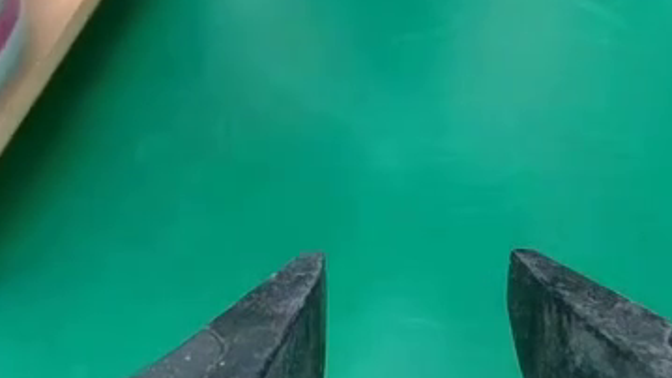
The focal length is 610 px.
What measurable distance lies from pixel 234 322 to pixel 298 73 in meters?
0.338

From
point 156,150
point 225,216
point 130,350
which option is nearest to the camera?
point 130,350

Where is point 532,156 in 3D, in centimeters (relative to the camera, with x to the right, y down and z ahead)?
(10.8, -1.8, 32.8)

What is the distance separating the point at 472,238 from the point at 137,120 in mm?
233

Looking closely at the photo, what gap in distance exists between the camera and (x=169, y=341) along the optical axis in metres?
0.302

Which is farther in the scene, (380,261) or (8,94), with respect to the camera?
(8,94)

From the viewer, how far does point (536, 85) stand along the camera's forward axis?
358 mm

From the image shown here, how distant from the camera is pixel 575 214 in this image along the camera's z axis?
11.85 inches

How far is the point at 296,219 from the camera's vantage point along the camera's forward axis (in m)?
0.331

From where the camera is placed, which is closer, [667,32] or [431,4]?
[667,32]

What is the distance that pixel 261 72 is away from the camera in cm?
41.0

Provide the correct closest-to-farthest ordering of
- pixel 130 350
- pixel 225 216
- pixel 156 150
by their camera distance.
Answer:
pixel 130 350, pixel 225 216, pixel 156 150

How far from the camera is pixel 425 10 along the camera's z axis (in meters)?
0.419

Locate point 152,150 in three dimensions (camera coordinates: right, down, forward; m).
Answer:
(-0.114, -0.024, 0.384)

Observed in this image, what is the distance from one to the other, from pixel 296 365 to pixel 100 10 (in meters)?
0.478

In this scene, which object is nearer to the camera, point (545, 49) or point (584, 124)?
point (584, 124)

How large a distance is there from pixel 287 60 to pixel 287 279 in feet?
1.101

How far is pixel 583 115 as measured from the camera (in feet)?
1.110

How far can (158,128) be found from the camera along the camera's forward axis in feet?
1.295

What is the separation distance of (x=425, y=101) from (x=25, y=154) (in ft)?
0.856

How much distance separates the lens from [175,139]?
0.386 m

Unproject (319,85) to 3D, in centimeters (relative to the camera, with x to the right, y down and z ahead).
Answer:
(-1.1, -6.7, 39.2)

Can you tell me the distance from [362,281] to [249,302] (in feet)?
0.724
